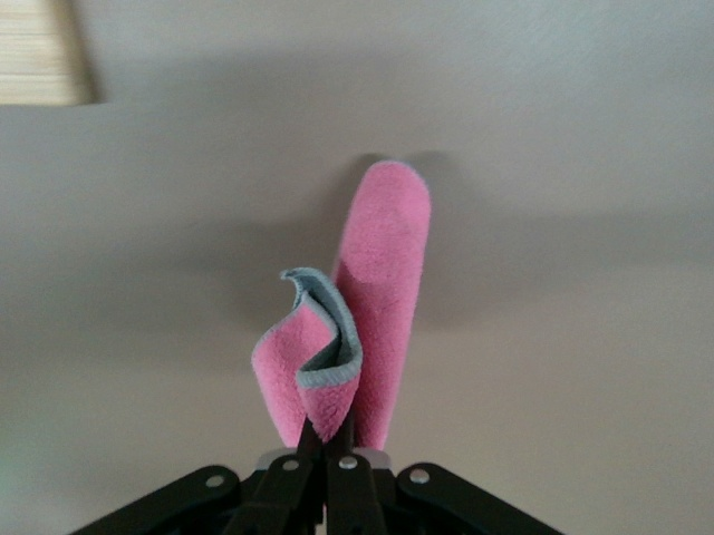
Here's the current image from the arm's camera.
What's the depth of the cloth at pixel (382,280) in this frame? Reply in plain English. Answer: The range from the camera to the cloth at pixel (382,280) is 18.7 centimetres.
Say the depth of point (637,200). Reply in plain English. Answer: Seen from the camera, point (637,200) lies at a depth of 28.8 centimetres.
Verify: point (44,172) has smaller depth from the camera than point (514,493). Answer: Yep
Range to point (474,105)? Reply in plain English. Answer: The camera sees point (474,105) at a depth of 27.0 centimetres.
